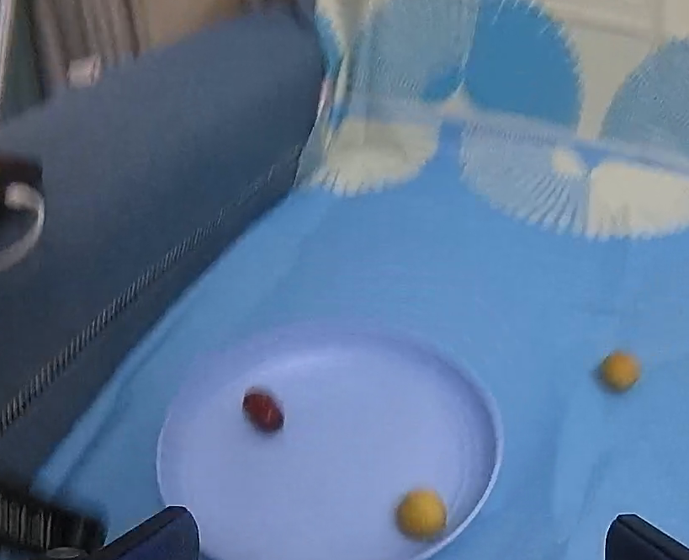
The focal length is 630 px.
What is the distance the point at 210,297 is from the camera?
19.82 inches

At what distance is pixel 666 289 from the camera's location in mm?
478

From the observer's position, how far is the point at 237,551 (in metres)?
0.312

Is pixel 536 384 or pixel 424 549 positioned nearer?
pixel 424 549

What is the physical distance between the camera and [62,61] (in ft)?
2.896

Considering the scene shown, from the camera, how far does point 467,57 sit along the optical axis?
0.664 m

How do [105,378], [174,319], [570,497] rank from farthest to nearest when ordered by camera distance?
[174,319]
[105,378]
[570,497]

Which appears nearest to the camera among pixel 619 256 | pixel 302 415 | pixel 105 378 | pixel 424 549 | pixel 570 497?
pixel 424 549

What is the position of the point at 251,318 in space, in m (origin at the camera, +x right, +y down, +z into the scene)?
(-0.074, 0.029, 0.492)

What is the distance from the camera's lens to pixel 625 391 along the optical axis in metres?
0.393

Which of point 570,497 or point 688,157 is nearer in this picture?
point 570,497

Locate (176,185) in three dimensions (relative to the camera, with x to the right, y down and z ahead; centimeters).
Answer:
(-13.8, -7.9, 50.2)

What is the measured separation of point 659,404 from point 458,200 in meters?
0.312

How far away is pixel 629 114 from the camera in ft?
2.040

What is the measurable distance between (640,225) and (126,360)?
1.557 ft

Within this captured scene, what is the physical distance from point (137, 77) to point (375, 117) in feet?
0.927

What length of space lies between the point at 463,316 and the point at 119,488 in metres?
0.279

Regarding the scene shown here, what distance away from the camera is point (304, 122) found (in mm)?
687

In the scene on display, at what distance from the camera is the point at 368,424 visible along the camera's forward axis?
0.383 metres

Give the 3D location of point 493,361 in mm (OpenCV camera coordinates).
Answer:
(105, 57, 432)

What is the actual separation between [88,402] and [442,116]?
49.0cm

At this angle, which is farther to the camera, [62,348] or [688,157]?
[688,157]

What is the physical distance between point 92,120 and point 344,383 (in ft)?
0.978
